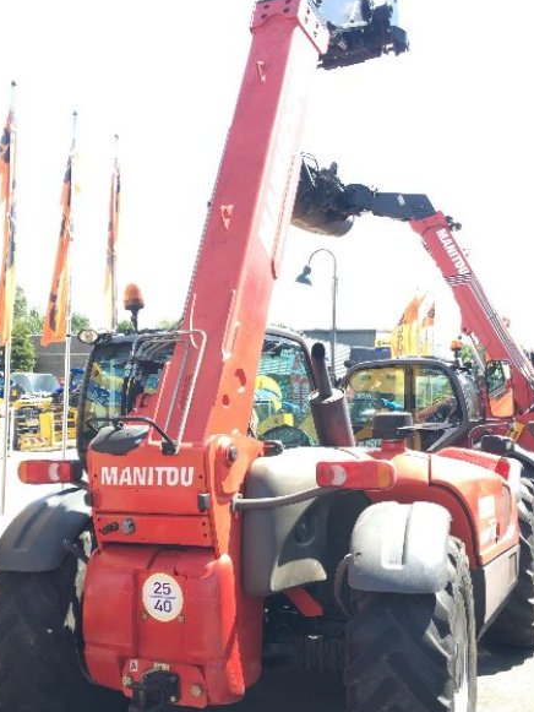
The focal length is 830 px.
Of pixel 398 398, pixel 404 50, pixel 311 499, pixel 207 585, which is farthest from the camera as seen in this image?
pixel 398 398

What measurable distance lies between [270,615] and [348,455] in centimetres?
91

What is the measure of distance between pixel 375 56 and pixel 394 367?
448 cm

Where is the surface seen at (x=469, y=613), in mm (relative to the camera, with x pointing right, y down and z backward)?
(933, 1184, -3835)

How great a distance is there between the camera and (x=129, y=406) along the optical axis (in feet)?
19.2

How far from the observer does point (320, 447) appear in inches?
177

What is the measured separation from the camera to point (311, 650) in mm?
3888

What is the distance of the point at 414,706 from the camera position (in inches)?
126

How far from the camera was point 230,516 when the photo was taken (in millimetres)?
3474

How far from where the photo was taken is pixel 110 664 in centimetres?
348

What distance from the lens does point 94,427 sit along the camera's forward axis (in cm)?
627

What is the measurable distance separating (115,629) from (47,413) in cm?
1967

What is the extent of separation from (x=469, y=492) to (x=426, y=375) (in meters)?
4.61

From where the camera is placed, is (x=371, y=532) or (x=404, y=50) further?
(x=404, y=50)

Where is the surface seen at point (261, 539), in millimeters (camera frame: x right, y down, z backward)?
(-24, 784, -3541)

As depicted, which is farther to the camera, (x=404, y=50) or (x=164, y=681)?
(x=404, y=50)

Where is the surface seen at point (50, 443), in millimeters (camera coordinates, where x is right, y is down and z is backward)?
(-5893, 2372, -22560)

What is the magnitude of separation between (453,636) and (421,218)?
755 cm

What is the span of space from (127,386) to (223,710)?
2.34 meters

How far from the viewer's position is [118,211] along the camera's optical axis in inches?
493

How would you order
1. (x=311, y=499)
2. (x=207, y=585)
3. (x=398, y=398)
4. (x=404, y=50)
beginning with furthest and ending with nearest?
(x=398, y=398)
(x=404, y=50)
(x=311, y=499)
(x=207, y=585)

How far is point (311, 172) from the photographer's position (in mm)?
4949
